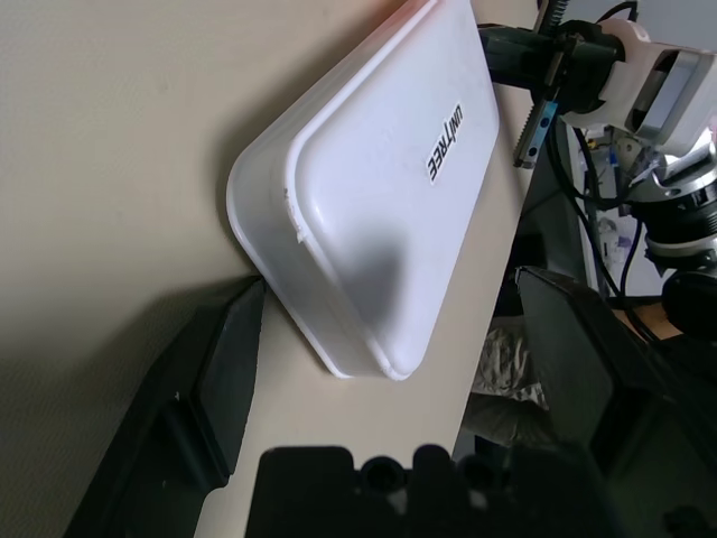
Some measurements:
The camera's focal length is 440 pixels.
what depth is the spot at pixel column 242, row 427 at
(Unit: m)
0.101 m
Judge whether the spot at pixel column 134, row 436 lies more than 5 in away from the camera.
No
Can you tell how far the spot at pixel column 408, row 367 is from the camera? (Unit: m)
0.156 m
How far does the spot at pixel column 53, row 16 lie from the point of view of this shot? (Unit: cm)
9.5 cm
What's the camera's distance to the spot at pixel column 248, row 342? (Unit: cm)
11.1 cm
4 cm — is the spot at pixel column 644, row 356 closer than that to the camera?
No
